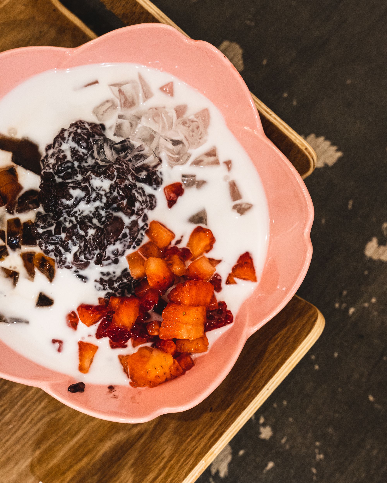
### I'm wondering whether the diced strawberry piece at pixel x=151, y=367 is less wide than 0.3 inches. True or false?
False

